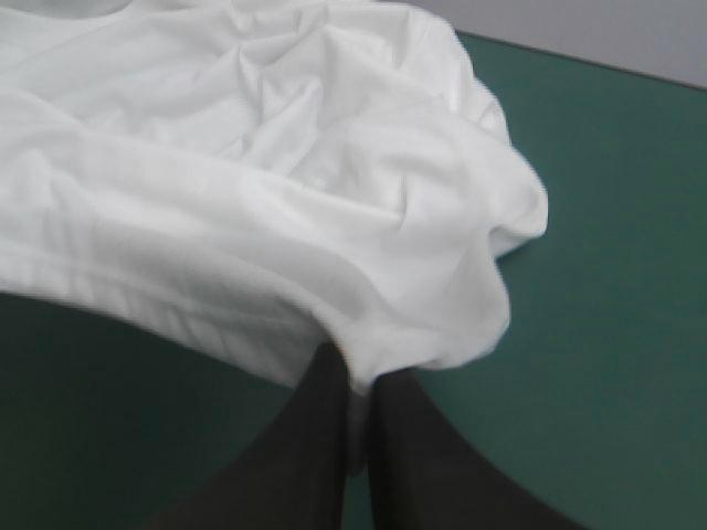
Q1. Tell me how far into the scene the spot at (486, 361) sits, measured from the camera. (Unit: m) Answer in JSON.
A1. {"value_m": 0.304}

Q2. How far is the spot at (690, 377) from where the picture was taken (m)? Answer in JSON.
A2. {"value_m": 0.298}

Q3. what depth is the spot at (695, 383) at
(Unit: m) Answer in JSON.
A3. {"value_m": 0.297}

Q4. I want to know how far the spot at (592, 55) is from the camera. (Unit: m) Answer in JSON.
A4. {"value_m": 0.358}

